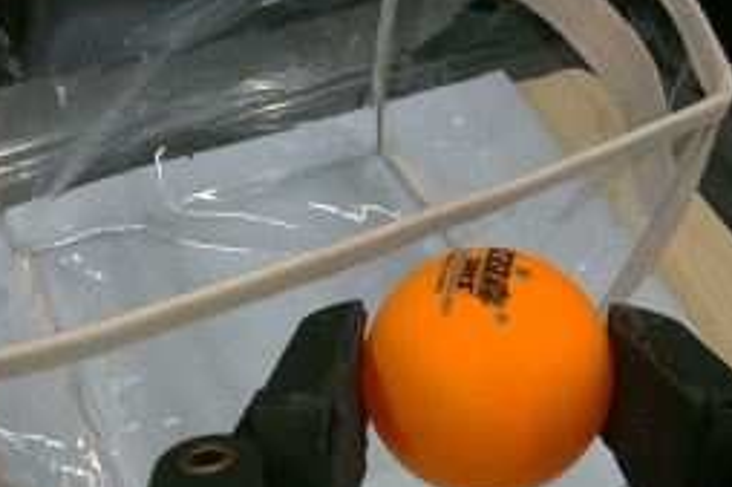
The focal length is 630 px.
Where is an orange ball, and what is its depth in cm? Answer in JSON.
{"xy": [488, 370], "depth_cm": 7.2}
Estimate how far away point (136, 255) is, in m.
0.367
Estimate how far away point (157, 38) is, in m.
0.265
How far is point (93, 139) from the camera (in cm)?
30.9
